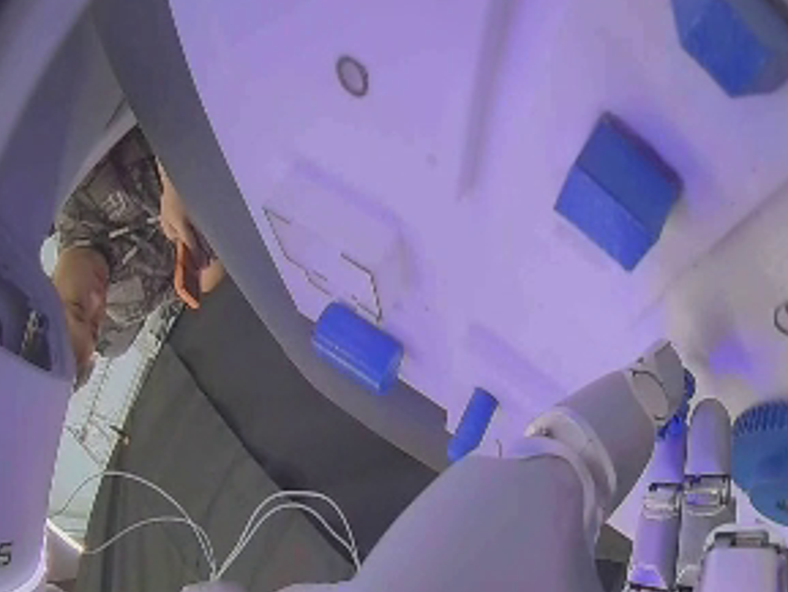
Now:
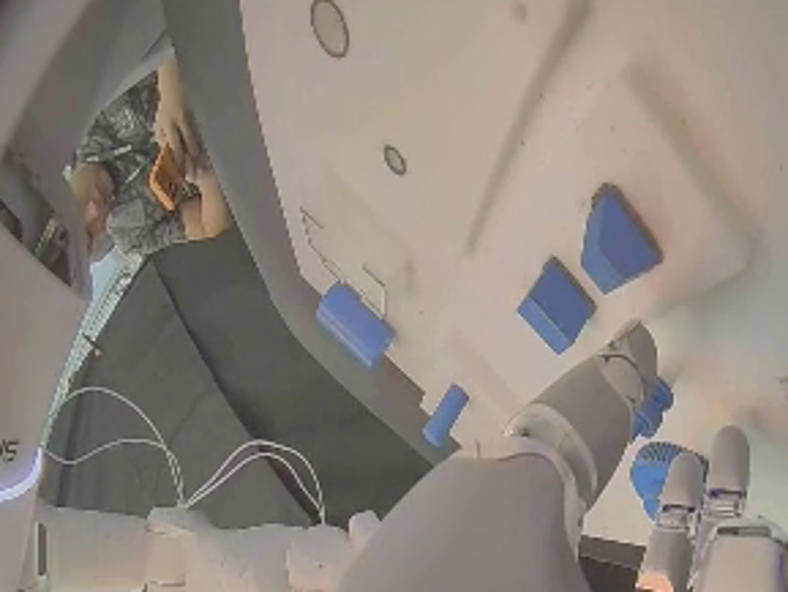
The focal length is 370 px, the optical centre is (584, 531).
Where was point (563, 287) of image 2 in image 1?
[627, 158]
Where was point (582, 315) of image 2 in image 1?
[663, 199]
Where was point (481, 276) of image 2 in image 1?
[492, 213]
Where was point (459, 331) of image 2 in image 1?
[475, 313]
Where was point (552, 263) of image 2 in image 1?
[604, 124]
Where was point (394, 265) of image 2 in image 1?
[378, 242]
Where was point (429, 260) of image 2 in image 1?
[421, 220]
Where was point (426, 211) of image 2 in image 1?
[403, 133]
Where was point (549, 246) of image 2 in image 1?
[596, 98]
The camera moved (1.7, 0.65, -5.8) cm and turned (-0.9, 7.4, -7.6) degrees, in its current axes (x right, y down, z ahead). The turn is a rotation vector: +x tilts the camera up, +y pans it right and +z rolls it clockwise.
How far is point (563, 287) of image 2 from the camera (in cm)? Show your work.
In image 1: (627, 158)
Lens distortion: too large to triangulate
Estimated depth ≈ 11.9 cm
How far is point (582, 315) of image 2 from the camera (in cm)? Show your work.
In image 1: (663, 199)
Lens distortion: too large to triangulate
Estimated depth ≈ 12.4 cm
